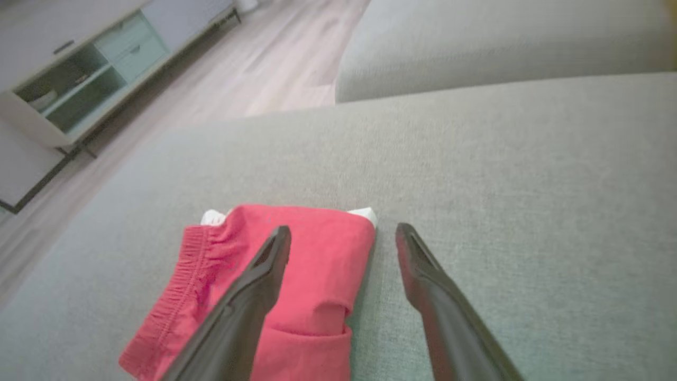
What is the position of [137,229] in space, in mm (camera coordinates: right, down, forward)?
(-254, 22, 323)

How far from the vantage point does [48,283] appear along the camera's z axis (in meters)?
0.33

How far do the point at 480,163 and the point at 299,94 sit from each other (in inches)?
46.85

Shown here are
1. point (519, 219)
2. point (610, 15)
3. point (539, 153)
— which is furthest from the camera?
point (610, 15)

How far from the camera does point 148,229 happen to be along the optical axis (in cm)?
31.4

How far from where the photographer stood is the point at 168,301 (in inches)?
6.80

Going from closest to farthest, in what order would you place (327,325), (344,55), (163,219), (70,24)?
(327,325) → (163,219) → (344,55) → (70,24)

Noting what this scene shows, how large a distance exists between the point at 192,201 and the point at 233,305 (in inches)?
11.53

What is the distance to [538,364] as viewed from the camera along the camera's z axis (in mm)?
134

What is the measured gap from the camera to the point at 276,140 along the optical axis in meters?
0.35

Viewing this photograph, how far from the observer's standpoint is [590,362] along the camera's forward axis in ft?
0.42

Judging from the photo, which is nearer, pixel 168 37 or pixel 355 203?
pixel 355 203

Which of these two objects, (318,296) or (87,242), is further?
(87,242)

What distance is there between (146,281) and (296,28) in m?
2.18

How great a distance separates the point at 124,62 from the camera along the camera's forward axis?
66.27 inches

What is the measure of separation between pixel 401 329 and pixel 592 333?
0.10 m

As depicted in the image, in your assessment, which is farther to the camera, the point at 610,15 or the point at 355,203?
the point at 610,15

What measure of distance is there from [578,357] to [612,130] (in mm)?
190

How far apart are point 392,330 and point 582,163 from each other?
0.19 m

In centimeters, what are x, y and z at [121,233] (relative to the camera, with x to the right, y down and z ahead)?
(-28.5, 2.8, 33.3)

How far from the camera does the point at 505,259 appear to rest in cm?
16.8

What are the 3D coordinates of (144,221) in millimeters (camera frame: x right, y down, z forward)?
(-248, 13, 328)

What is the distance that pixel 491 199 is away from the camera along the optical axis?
19.6 centimetres
